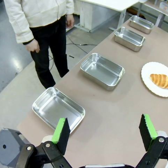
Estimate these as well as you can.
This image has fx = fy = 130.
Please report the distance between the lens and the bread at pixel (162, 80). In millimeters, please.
Approx. 542 mm.
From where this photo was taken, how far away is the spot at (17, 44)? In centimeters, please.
Approx. 211.6 cm.
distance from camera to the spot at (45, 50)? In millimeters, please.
Approx. 975 mm.
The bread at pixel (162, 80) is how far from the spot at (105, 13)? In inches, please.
Approx. 84.9 in.
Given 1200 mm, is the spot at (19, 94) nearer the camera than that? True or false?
False.
